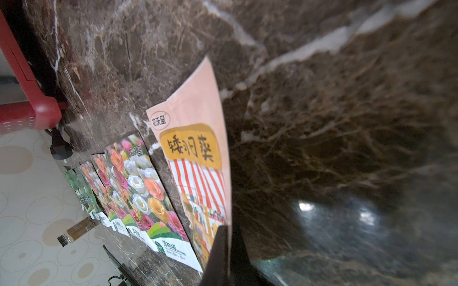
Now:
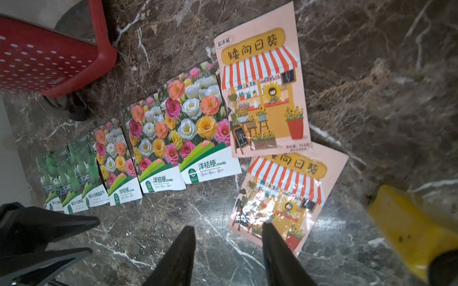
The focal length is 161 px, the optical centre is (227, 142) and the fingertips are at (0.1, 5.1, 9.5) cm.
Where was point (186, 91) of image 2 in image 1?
[125, 166]
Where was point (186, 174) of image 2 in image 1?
[154, 243]
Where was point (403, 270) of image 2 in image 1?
out of view
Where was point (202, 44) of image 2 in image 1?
[124, 108]
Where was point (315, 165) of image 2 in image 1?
out of view
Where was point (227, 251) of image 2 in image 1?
out of view
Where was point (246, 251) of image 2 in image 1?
out of view
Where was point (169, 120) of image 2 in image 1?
[122, 190]
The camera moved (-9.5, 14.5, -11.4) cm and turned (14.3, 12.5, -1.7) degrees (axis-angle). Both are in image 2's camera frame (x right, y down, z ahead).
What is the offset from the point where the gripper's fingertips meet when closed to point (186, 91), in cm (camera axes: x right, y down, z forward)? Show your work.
Match in image 1: (125, 166)
Lens distortion: small
With the camera's turn undone = (125, 166) rotated by (-14.3, -12.5, 1.7) degrees = (53, 215)
Disparity in x = 53 - 186 = -133 px
Pixels from centre = 53 - 227 = -174 px
Depth = (focal length · move right - pixels from centre · move ahead) / disparity = (161 · (-9.5) - (-174) · (-11.4)) / (-133) = (-1529.5 - 1983.6) / (-133) = -3513.1 / (-133) = 26.4 cm
Right of the camera ≈ -6.8 cm
Down from the camera ≈ -7.7 cm
From the fingertips = (right, down, depth) - fingertips = (-6.8, -7.7, 26.4) - (0.1, 5.1, 9.5) = (-6.9, -12.8, 16.9) cm
Between the fingers? no
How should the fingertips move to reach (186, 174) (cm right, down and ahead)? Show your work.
Match in image 1: (154, 243)
Lens distortion: small
With the camera's turn undone = (154, 243) rotated by (-14.3, -12.5, 1.7) degrees = (74, 333)
Disparity in y = 333 - 174 = 159 px
Pixels from centre = 333 - 142 = 191 px
Depth = (focal length · move down - pixels from centre · move ahead) / disparity = (161 · 14.5 - 191 · (-11.4)) / 159 = (2334.5 - (-2177.4)) / 159 = 4511.9 / 159 = 28.4 cm
Right of the camera ≈ -7.3 cm
Down from the camera ≈ 5.4 cm
From the fingertips = (right, down, depth) - fingertips = (-7.3, 5.4, 28.4) - (0.1, 5.1, 9.5) = (-7.4, 0.3, 18.9) cm
Between the fingers? no
